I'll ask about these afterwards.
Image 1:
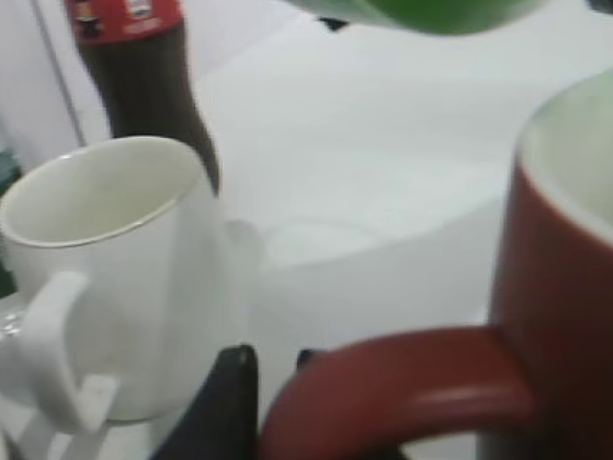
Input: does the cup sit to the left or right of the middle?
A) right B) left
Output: A
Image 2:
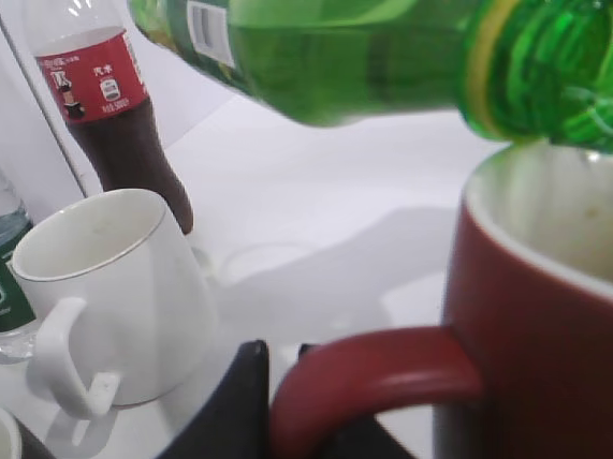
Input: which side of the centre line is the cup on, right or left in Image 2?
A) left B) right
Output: B
